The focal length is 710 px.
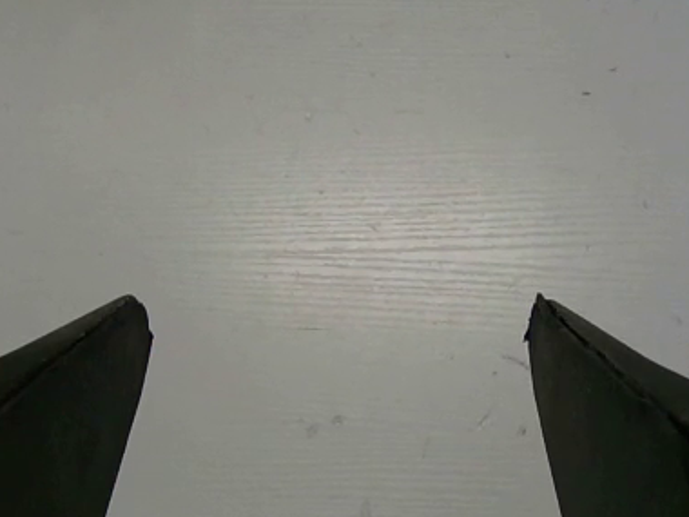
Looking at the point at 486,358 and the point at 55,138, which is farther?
the point at 55,138

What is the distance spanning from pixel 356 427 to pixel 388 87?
0.200m

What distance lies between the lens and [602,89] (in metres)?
0.405

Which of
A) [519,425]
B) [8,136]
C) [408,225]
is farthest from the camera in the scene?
[8,136]

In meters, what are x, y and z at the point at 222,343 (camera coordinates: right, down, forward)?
(-0.070, 0.049, 0.412)

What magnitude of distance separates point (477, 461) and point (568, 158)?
0.176 m

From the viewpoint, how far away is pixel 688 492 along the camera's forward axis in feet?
0.252

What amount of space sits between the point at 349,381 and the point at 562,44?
234mm

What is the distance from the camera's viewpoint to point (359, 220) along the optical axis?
414mm

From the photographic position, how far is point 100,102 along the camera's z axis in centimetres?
45.8

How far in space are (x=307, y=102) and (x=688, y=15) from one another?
232 millimetres

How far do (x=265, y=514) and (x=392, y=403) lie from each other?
0.298 feet

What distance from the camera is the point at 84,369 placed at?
118 mm

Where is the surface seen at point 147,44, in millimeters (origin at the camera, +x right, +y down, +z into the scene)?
(-128, -139, 461)

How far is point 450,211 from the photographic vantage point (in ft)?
1.331

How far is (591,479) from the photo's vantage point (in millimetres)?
110

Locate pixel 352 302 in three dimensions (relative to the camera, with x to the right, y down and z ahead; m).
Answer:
(0.005, 0.024, 0.404)

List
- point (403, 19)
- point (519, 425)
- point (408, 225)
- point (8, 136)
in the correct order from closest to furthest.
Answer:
point (519, 425)
point (408, 225)
point (403, 19)
point (8, 136)

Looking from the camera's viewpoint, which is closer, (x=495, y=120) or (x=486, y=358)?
(x=486, y=358)

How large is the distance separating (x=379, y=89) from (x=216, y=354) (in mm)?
184

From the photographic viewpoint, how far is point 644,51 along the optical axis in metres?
0.406

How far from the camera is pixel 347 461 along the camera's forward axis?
387 mm
